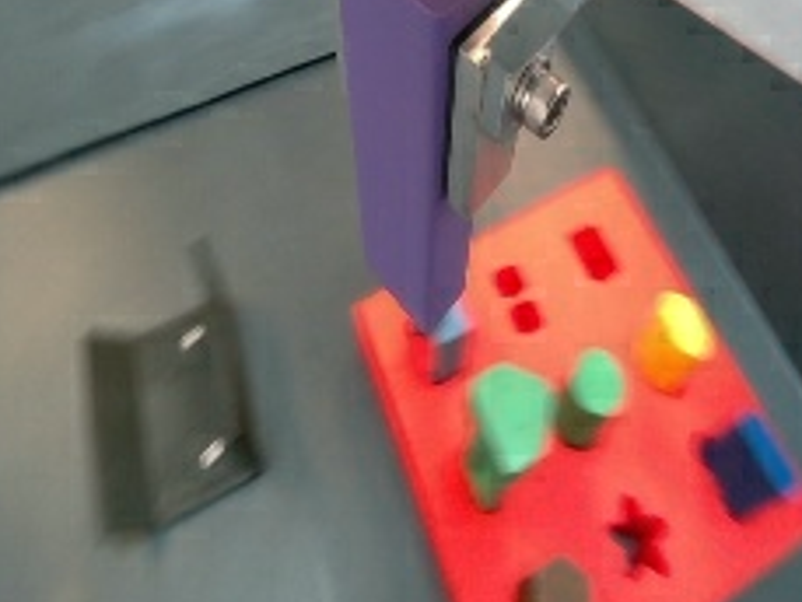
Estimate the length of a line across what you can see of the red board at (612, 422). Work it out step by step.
Real size ≈ 23.0 cm
Opposite edges: (429, 524), (730, 358)
Apparent size = sqrt((730 - 429)^2 + (524 - 358)^2) = 344 px
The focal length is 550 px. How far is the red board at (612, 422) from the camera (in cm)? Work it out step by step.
Distance = focal length * real size / apparent size = 550 * 23.0 / 344 = 36.8 cm
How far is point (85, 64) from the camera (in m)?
0.558
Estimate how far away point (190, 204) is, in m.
0.506
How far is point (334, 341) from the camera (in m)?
0.450
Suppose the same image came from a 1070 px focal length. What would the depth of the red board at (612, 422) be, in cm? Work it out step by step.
Distance = focal length * real size / apparent size = 1070 * 23.0 / 344 = 71.5 cm
